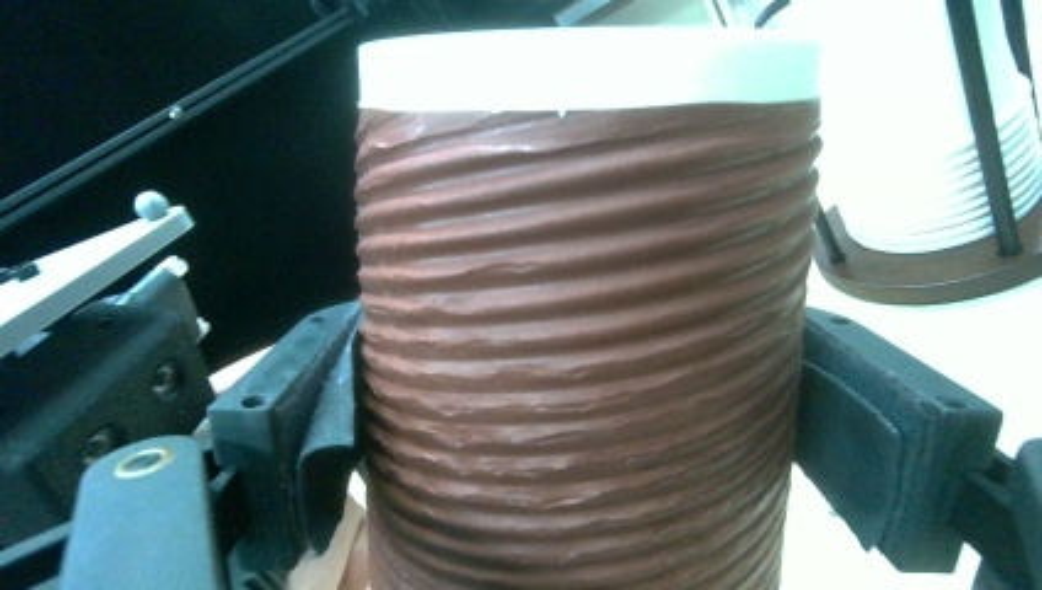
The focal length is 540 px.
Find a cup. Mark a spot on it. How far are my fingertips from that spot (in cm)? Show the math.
Where the fingertips would meet: at (562, 326), depth: about 11.2 cm
Cup: at (578, 320), depth: about 5.9 cm
Ahead = object depth - fingertip depth = 5.9 - 11.2 = -5.3 cm
Right of the fingertips: about -0.2 cm
Down from the fingertips: about -0.4 cm
Total distance = sqrt(ahead^2 + right^2 + down^2) = sqrt((-5.3)^2 + (-0.2)^2 + (-0.4)^2) = 5.3 cm
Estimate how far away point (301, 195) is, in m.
1.317
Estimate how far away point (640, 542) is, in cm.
6.5
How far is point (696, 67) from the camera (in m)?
0.056
